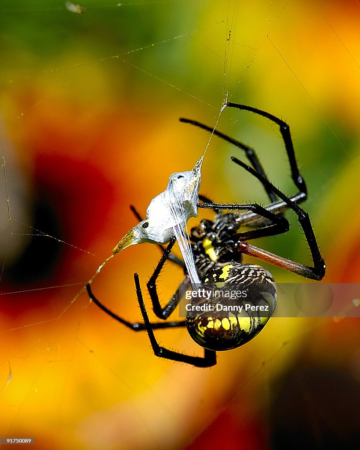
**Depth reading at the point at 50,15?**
8.4 centimetres.

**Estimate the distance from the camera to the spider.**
8.6 centimetres.

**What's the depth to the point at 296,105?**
9.6 centimetres.

